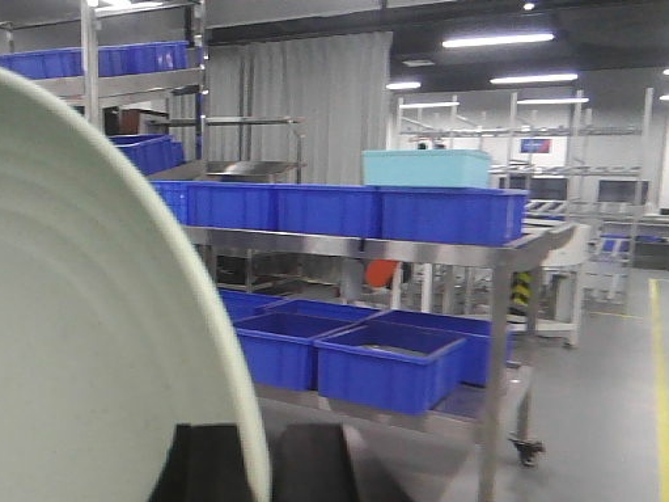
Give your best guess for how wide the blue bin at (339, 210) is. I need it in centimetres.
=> Best guess: 12.6 centimetres.
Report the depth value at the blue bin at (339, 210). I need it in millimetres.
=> About 1716 millimetres.
